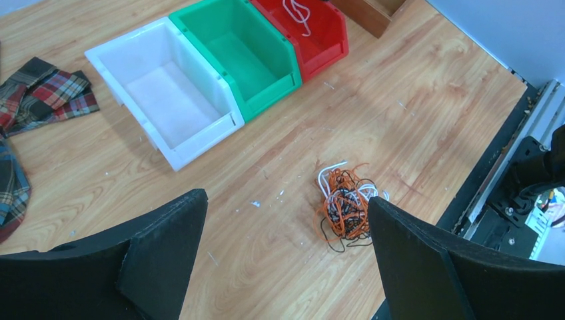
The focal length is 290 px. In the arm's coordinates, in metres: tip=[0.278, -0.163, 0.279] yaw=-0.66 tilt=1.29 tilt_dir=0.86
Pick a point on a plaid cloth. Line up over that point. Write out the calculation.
Plaid cloth: at (46, 93)
Where the gripper would land: (253, 253)
Offset right in the picture ≈ -0.302 m
Offset up in the picture ≈ 0.196 m
Picture right, in the arm's axes = (cos(yaw), sin(yaw)) = (cos(-0.66), sin(-0.66)) = (0.790, -0.613)
Picture up, in the arm's axes = (-sin(yaw), cos(yaw)) = (0.613, 0.790)
Move = offset right · picture right + offset up · picture up = -0.302 · (0.790, -0.613) + 0.196 · (0.613, 0.790) = (-0.118, 0.340) m
Target = tip + move = (0.278, -0.163) + (-0.118, 0.340) = (0.160, 0.177) m
Distance to move = √((-0.118)² + 0.340²) = 0.360 m
Lined up before moving (within 0.02 m)? 0.360 ≥ 0.02, so no
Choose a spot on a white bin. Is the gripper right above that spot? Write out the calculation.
White bin: at (161, 79)
Where the gripper would land: (253, 253)
Offset right in the picture ≈ -0.163 m
Offset up in the picture ≈ 0.254 m
Picture right, in the arm's axes = (cos(yaw), sin(yaw)) = (cos(-0.66), sin(-0.66)) = (0.790, -0.613)
Picture up, in the arm's axes = (-sin(yaw), cos(yaw)) = (0.613, 0.790)
Move = offset right · picture right + offset up · picture up = -0.163 · (0.790, -0.613) + 0.254 · (0.613, 0.790) = (0.027, 0.301) m
Target = tip + move = (0.278, -0.163) + (0.027, 0.301) = (0.305, 0.138) m
Distance to move = √(0.027² + 0.301²) = 0.302 m
Lined up (within 0.02 m)? 0.302 ≥ 0.02, so no
